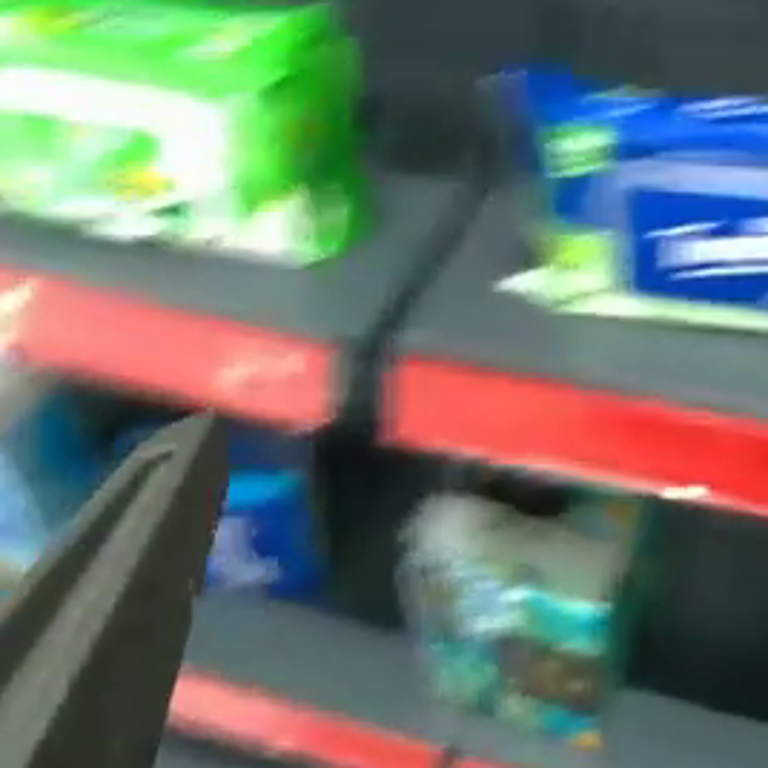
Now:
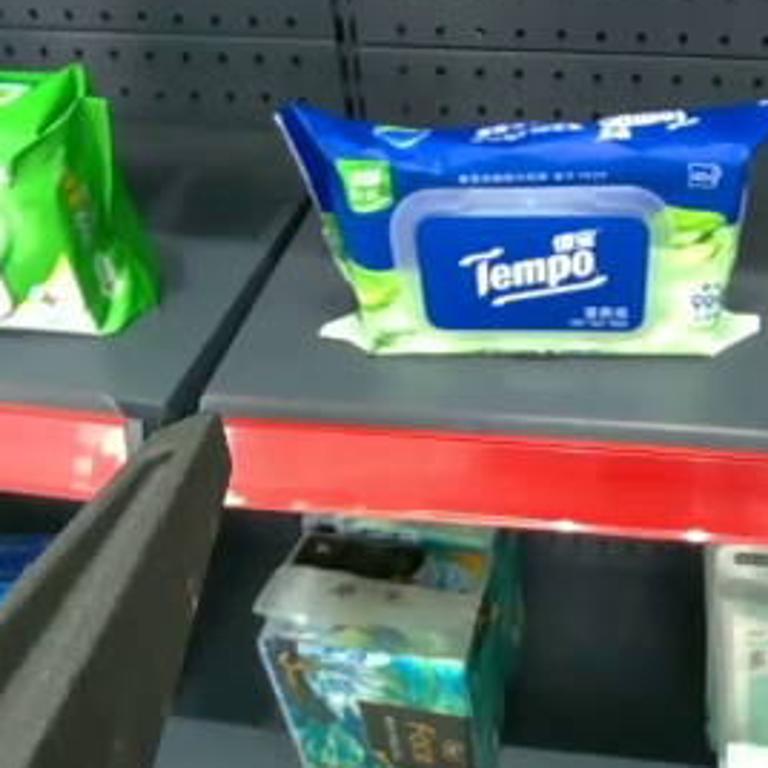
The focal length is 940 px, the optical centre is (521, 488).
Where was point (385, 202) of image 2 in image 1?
[587, 168]
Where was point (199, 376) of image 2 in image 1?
[394, 313]
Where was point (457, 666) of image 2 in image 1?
[590, 609]
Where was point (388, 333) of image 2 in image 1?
[579, 292]
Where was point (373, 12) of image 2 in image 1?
out of view
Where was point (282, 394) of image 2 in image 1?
[467, 339]
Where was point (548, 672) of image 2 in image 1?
[673, 622]
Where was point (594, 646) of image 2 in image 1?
[721, 603]
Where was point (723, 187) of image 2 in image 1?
out of view
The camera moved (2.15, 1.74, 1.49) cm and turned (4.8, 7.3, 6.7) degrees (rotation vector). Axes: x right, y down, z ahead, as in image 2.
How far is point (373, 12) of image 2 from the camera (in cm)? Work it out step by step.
In image 1: out of view, so can't triangulate
Depth ≈ 59.7 cm
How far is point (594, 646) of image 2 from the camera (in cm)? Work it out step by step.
In image 1: (721, 603)
Lens distortion: small
Corrected for the turn = (721, 603) rotated by (-4.8, -7.3, -6.7) degrees = (617, 664)
Disparity in x = 617 − 594 = 23 px
Pixels from centre = 617 − 521 = 96 px
Depth = (focal length × move right − pixels from centre × move ahead) / disparity = (940 × 2.15 − 96 × 1.49) / 23 = (2021 − 143.04) / 23 = 1877.96 / 23 = 81.7 cm
